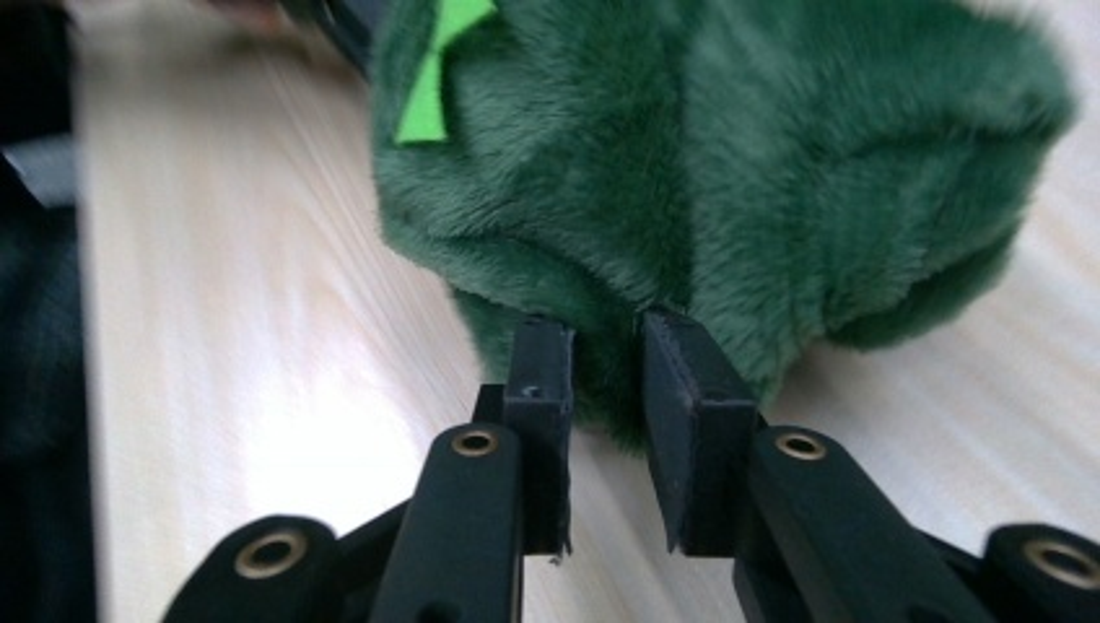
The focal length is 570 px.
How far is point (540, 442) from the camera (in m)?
0.073
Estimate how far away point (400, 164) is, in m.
0.097
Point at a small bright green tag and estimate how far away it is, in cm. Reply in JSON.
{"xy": [421, 125], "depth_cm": 10.7}
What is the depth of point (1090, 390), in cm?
12.4
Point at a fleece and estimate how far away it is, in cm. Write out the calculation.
Location: (751, 162)
Opposite edges: (382, 223), (1018, 223)
Span in the image = 1018 - 382 = 636 px
True span ≈ 11.2 cm
Depth = focal length · true span / span in the image = 570 · 11.2 / 636 = 10.0 cm
